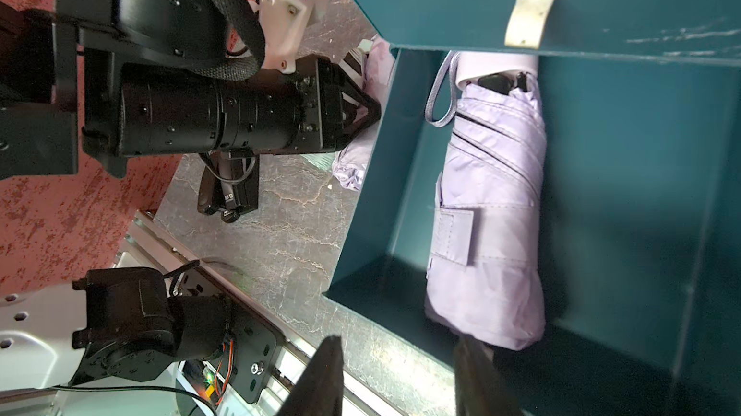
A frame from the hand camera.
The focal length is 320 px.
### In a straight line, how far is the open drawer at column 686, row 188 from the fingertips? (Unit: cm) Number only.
18.3

